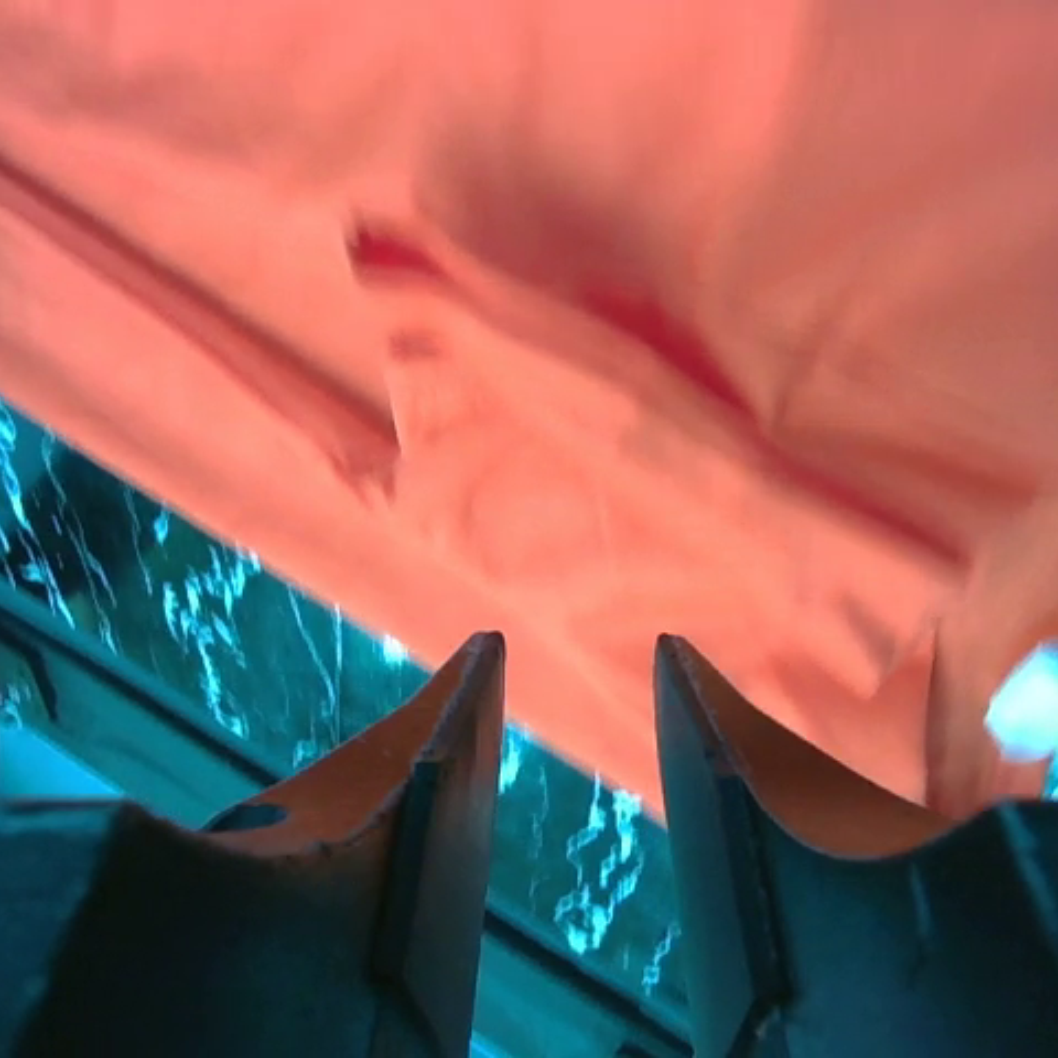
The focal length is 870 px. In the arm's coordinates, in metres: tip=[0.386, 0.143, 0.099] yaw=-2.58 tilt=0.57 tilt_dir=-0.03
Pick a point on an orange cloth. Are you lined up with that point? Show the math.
Orange cloth: pixel (825, 340)
Spot straight below the gripper: (712, 485)
Error right in the picture ≈ 0.019 m
Error up in the picture ≈ 0.035 m
Picture right, in the arm's axes = (cos(yaw), sin(yaw)) = (cos(-2.58), sin(-2.58)) = (-0.846, -0.533)
Picture up, in the arm's axes = (-sin(yaw), cos(yaw)) = (0.533, -0.846)
Move = error right × picture right + error up × picture up = 0.019 × (-0.846, -0.533) + 0.035 × (0.533, -0.846) = (0.003, -0.040) m
Target = tip + move = (0.386, 0.143) + (0.003, -0.040) = (0.389, 0.103) m
Length of the move = √(0.003² + (-0.040)²) = 0.040 m
Lined up (within 0.02 m)? 0.040 ≥ 0.02, so no
